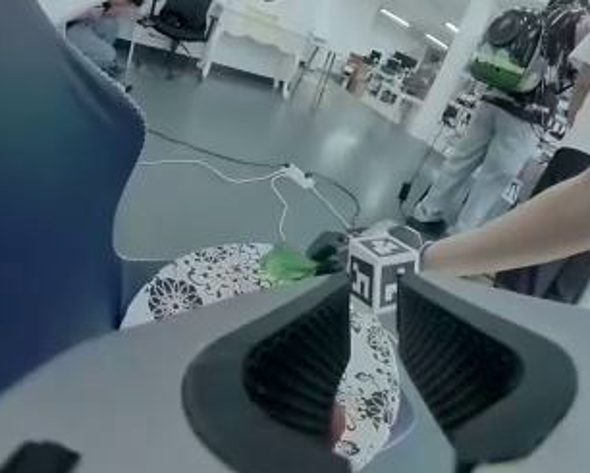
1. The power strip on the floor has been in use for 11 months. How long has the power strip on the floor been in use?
It has been in use for 11 months.
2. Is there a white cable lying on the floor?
Yes, there is.
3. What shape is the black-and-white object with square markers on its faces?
Cube
4. Find the real distance, not the image one, between the surface at (299, 163) and the patterned seat seen at (209, 273).
4.3 ft
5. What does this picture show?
A gripper's two dark jaws are open near a black-and-white marker cube and a floral-patterned surface, with people and office furniture in the background.
